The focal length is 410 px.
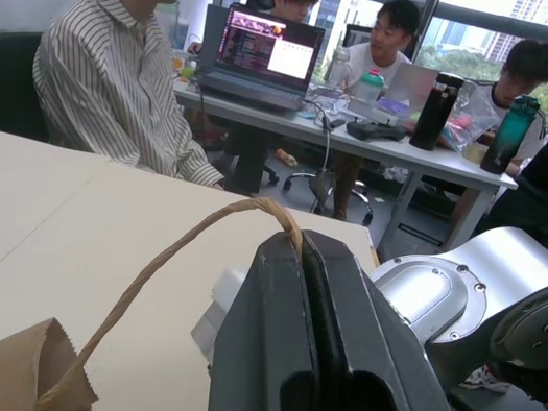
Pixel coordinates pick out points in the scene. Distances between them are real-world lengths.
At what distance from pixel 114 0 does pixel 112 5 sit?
0.01 metres

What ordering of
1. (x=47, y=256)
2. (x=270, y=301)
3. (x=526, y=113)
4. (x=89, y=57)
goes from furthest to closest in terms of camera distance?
(x=526, y=113) → (x=89, y=57) → (x=47, y=256) → (x=270, y=301)

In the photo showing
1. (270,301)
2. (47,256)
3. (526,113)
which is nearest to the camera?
(270,301)

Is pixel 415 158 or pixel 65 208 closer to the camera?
pixel 65 208

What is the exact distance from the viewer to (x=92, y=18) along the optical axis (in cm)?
78.1

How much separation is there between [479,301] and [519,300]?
0.71 inches

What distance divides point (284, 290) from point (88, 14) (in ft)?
2.91

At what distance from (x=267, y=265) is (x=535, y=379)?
0.852ft

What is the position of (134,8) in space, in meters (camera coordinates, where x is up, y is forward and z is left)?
(0.411, 0.842, 0.292)

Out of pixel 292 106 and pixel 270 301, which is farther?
pixel 292 106

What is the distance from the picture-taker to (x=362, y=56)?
161.4 cm

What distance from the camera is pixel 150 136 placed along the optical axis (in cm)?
92.6

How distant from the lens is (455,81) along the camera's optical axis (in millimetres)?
1110

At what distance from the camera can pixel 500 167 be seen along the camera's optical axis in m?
1.13

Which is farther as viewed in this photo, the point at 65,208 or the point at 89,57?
the point at 89,57

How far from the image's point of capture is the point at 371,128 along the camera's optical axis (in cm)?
116.6

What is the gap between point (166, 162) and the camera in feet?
3.23

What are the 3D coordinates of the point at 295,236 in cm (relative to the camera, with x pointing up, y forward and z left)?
(-0.7, 8.9, -0.4)

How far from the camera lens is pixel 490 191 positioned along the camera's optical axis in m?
1.12

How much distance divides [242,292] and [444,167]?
1.14 metres

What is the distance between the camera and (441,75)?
3.678 ft

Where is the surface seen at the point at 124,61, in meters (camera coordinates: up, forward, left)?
(0.304, 0.847, 0.314)

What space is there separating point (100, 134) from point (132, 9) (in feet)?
0.90
